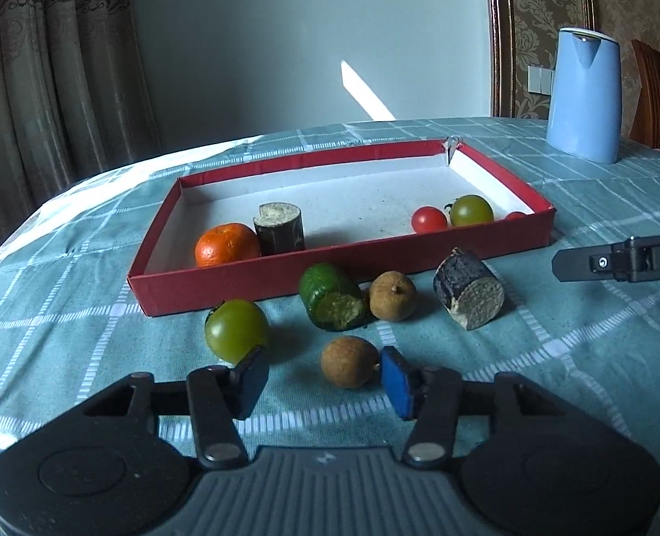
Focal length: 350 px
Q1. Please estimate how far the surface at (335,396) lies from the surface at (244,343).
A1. 5.1 cm

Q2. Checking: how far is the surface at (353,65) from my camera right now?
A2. 99.5 cm

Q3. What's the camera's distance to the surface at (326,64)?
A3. 100.1 cm

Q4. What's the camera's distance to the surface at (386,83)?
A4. 101.6 cm

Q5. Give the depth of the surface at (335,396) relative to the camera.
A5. 15.6 cm

